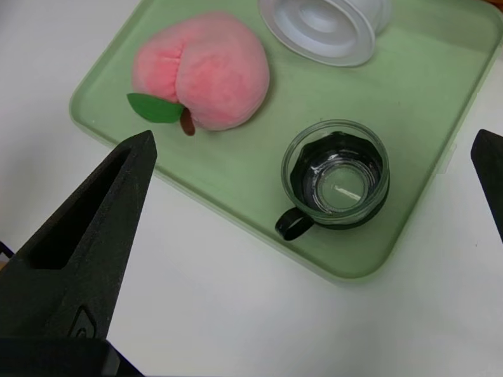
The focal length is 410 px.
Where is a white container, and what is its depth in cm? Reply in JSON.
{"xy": [322, 2], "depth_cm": 31.3}
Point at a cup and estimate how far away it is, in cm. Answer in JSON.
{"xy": [334, 160], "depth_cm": 33.4}
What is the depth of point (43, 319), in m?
0.064
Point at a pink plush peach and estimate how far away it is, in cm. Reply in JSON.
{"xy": [199, 64], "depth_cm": 32.0}
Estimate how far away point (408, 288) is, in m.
0.297
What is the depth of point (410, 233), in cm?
31.1
